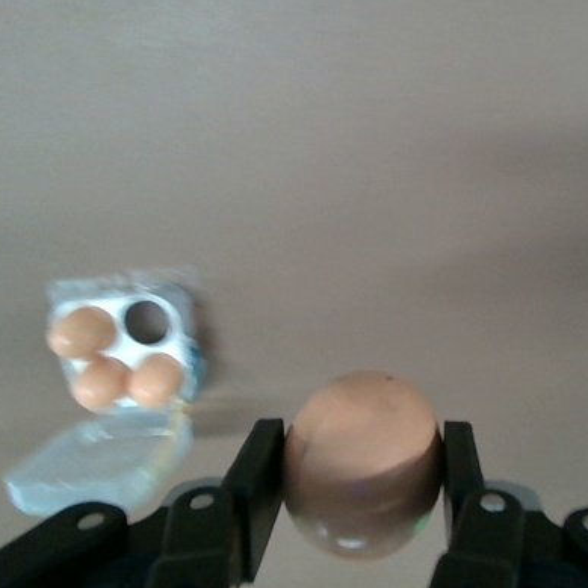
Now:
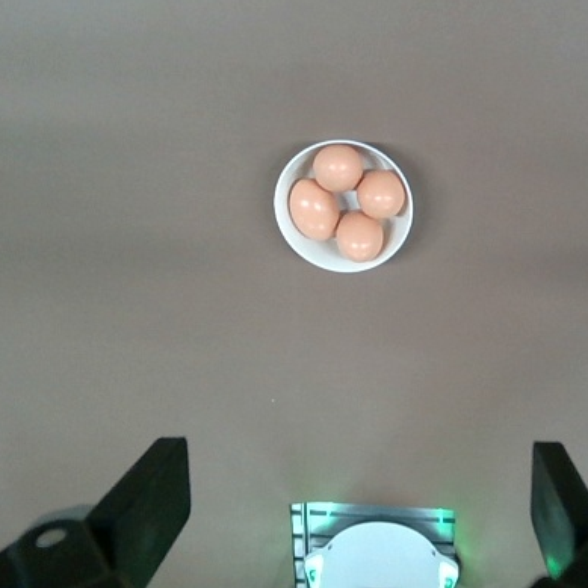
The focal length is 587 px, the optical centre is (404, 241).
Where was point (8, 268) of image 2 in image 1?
hidden
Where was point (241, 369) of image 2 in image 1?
out of view
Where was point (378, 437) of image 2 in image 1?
out of view
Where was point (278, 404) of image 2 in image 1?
out of view
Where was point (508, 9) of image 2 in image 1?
out of view
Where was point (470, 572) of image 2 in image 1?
out of view
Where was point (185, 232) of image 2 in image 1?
[537, 364]
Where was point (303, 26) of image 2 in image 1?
out of view
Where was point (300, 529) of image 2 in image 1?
out of view
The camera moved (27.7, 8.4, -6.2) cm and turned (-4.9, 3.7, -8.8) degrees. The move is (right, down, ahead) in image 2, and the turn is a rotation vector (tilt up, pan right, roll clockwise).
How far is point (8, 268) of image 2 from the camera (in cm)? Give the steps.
In image 1: hidden, so can't triangulate
Estimated depth ≈ 58.7 cm
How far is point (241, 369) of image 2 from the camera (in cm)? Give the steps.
In image 1: out of view, so can't triangulate
Estimated depth ≈ 62.2 cm
